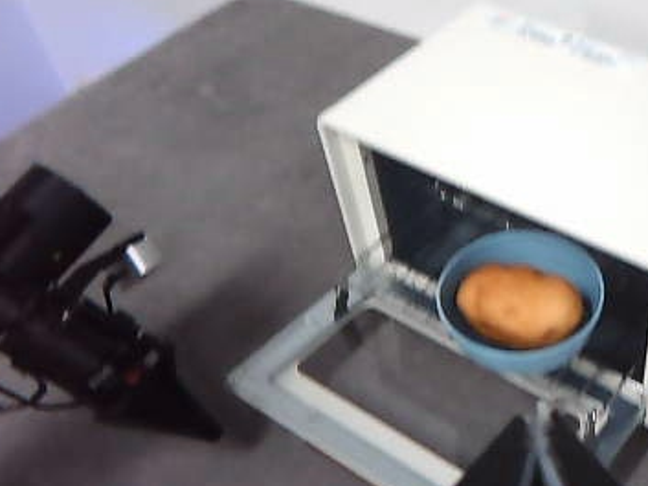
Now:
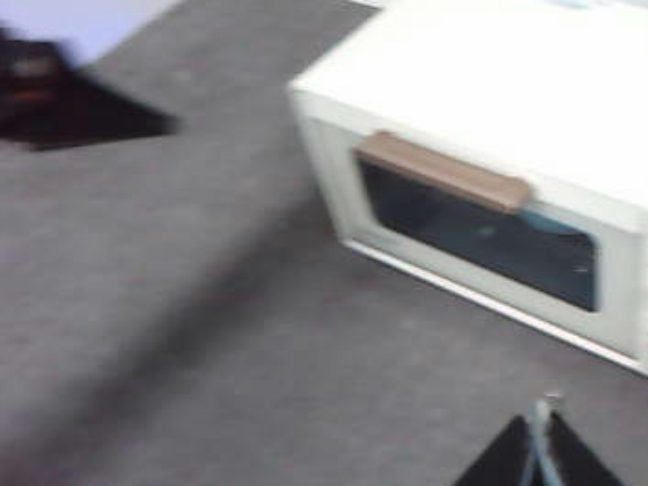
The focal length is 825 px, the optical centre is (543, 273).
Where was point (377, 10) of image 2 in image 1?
[406, 42]
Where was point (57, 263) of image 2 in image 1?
hidden
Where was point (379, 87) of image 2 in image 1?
[409, 127]
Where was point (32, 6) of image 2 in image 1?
[61, 4]
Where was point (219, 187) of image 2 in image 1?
[238, 206]
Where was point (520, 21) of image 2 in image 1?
[553, 69]
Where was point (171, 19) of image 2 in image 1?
[201, 31]
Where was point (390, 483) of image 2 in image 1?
out of view
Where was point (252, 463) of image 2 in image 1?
out of view
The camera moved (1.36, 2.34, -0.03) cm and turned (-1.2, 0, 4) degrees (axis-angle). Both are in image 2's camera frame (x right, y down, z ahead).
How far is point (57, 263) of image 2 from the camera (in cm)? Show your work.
Match in image 1: hidden, so can't triangulate
Estimated depth ≈ 78.2 cm
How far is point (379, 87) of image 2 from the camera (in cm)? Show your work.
Match in image 1: (409, 127)
Lens distortion: small
Corrected for the turn = (409, 127) rotated by (1.2, 0, -4) degrees = (398, 119)
Disparity in y = 119 - 87 = 32 px
Pixels from centre = 119 - 273 = -154 px
Depth = (focal length * move down - pixels from centre * move ahead) / disparity = (825 * 2.34 - (-154) * (-0.03)) / 32 = (1930.5 - 4.62) / 32 = 1925.88 / 32 = 60.2 cm
